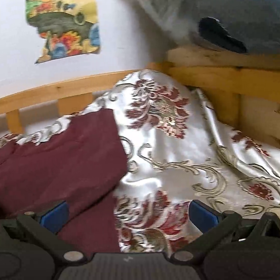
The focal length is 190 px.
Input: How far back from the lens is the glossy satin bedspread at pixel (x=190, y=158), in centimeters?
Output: ~33.8 centimeters
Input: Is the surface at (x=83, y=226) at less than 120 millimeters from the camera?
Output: no
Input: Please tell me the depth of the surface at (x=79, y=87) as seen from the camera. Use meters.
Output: ~0.583 meters
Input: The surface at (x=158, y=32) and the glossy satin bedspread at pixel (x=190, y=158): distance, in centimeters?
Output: ~57.4 centimeters
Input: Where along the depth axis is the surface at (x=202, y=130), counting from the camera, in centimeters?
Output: ~38.7 centimeters
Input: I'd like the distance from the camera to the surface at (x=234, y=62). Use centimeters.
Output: ~34.4 centimeters
